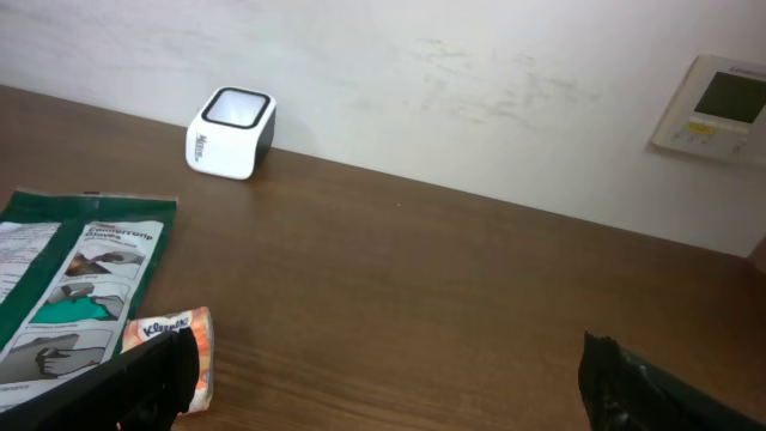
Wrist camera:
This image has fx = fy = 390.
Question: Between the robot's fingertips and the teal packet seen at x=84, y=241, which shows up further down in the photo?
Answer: In the photo, the robot's fingertips appear further down.

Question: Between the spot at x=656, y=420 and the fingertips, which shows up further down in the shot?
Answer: The spot at x=656, y=420 is further down in the shot.

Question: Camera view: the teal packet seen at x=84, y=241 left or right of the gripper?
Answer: My answer: left.

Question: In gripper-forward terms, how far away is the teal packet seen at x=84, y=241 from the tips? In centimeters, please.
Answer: That'd be 22.1 centimeters.

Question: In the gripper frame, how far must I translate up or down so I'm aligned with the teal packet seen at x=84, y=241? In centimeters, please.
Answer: Move 8.9 centimeters down.

